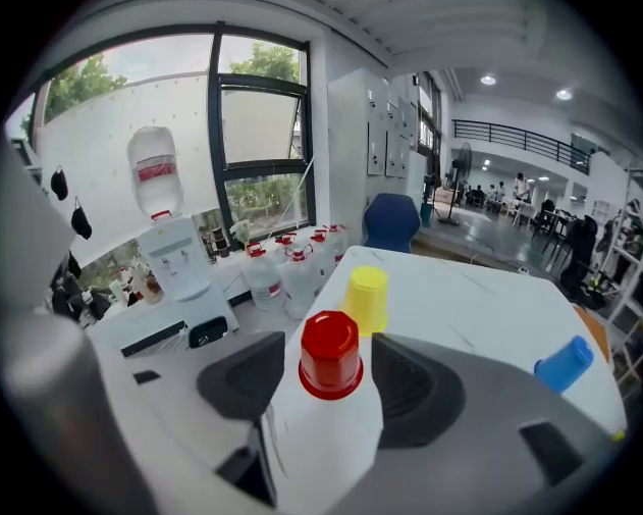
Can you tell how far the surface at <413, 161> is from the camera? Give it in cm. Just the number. 150.7
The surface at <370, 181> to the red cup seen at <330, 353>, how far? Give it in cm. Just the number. 134.4
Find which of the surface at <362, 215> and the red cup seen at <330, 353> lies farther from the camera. surface at <362, 215>
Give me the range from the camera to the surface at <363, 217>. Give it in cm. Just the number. 126.9
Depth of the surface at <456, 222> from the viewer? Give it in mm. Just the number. 2222
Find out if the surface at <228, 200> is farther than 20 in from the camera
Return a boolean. true
